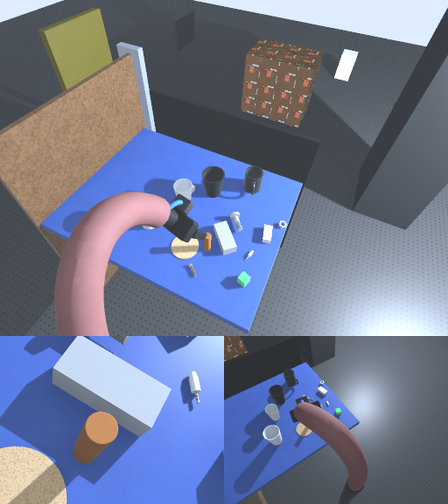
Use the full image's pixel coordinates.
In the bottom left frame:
How long would a straight line from the cylinder @ (x=95, y=436) to the block @ (x=110, y=385) be, in centimeters? Use a full sentence.
Answer:
A string stretched from the cylinder @ (x=95, y=436) to the block @ (x=110, y=385) would measure 8.8 cm.
Find the distance between the cylinder @ (x=95, y=436) and the camera. [centimeters] Use a full sentence.
Answer:
In camera coordinates, the cylinder @ (x=95, y=436) has a depth of 19.0 cm.
Find the distance between the plug @ (x=194, y=385) and the camera. [centimeters] Use a full sentence.
Answer:
The image puts the plug @ (x=194, y=385) at a depth of 31.7 cm.
Kindly provide the distance between the plug @ (x=194, y=385) and the point at (x=103, y=399). [centimeters] Use a full sentence.
Answer:
distance from the plug @ (x=194, y=385) to the point at (x=103, y=399) is roughly 11.9 cm
distance camera the block @ (x=110, y=385)
[centimeters] Use a full sentence.
Answer:
The block @ (x=110, y=385) has a depth from the camera of 26.4 cm.
distance camera the point at (x=36, y=356)
[centimeters] Use a full sentence.
Answer:
From the viewpoint of this photo, the point at (x=36, y=356) is 29.3 cm away.
Tell me how far into the scene the point at (x=103, y=399) sits, measured from the camera. [centimeters] Use a full sentence.
Answer:
The point at (x=103, y=399) appears at a camera distance of 26.0 cm.
